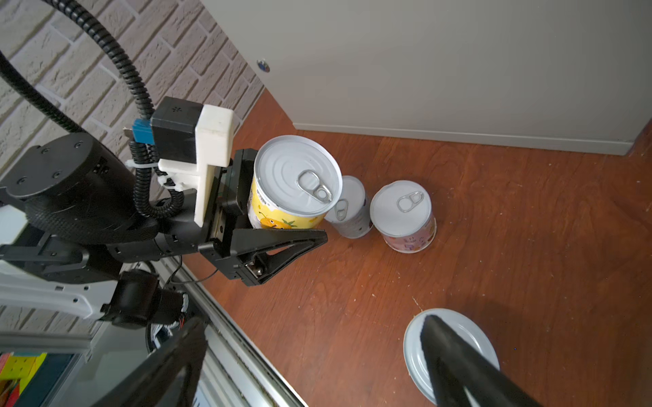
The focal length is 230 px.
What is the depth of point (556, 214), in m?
0.26
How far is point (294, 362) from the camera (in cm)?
33.3
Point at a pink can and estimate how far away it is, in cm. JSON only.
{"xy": [406, 218], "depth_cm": 28.3}
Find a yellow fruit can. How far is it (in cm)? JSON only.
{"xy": [293, 183], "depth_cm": 18.2}
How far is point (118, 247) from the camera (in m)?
0.21
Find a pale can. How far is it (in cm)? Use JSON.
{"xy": [349, 211], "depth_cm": 33.1}
